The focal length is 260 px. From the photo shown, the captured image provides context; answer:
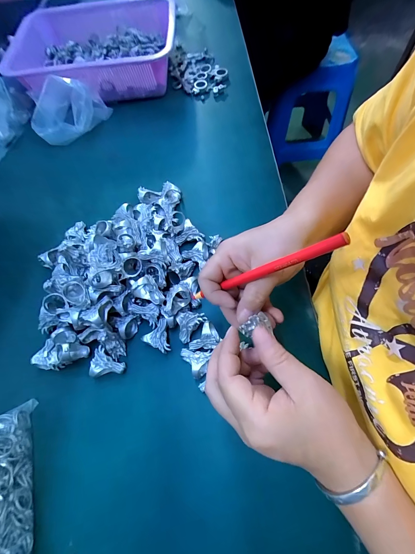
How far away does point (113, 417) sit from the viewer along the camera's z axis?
11.36 inches

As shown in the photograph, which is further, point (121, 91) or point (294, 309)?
point (121, 91)

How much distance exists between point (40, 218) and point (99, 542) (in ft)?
1.41

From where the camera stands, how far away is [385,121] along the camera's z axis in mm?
221

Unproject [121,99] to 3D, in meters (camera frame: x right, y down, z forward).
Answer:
(-0.165, -0.343, 0.511)

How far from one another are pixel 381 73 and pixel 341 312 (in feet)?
5.66

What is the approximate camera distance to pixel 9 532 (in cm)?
22.8

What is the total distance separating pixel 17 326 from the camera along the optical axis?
1.259 ft

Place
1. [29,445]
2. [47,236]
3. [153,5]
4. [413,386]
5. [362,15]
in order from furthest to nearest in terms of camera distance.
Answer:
1. [362,15]
2. [153,5]
3. [47,236]
4. [29,445]
5. [413,386]

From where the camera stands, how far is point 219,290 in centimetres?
24.0

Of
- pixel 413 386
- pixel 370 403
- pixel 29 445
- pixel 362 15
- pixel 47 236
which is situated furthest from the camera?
pixel 362 15

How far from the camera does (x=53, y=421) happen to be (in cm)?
29.3

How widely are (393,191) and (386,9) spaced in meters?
1.80

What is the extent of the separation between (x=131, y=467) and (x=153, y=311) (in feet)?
0.53

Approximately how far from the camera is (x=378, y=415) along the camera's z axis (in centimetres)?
17.5

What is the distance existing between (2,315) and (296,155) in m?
1.10

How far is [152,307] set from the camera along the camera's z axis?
308mm

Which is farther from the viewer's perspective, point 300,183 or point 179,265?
point 300,183

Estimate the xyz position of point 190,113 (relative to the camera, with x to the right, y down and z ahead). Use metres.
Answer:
(-0.031, -0.305, 0.487)

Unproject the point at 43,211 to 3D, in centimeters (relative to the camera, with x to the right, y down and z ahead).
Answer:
(-27.1, -10.9, 44.3)

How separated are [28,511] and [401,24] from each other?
81.49 inches

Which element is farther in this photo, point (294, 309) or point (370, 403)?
point (294, 309)

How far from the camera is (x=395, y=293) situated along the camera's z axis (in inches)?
7.22
